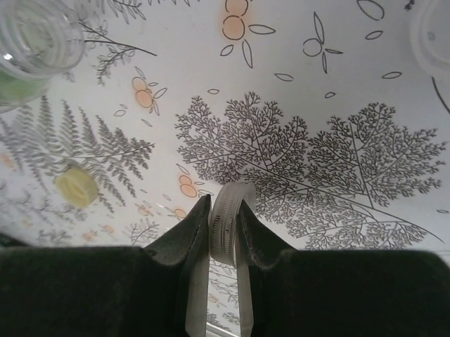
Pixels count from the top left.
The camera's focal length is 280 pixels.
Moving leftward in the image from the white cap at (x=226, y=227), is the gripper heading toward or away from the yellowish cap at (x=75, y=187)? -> Toward.
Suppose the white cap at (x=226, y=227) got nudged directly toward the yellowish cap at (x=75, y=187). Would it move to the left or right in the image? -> Left.
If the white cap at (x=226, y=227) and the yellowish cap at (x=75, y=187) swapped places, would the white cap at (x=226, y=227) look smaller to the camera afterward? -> Yes.
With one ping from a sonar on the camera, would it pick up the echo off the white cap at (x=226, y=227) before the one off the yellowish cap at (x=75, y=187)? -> Yes.
